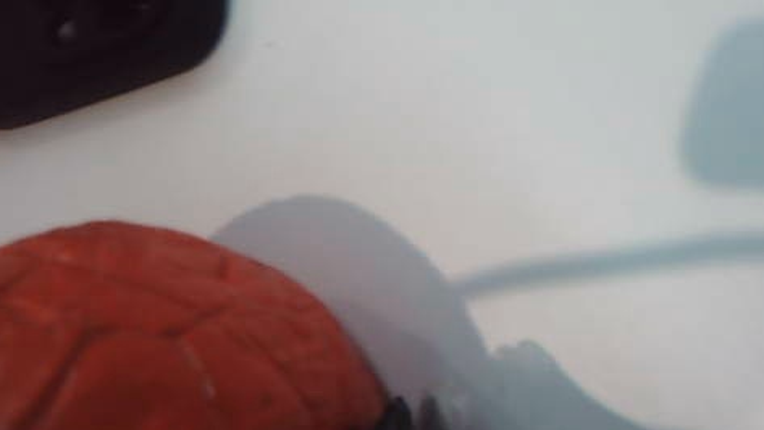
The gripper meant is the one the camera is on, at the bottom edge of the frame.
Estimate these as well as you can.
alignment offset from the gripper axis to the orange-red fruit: left: 2.8 centimeters, then up: 1.6 centimeters
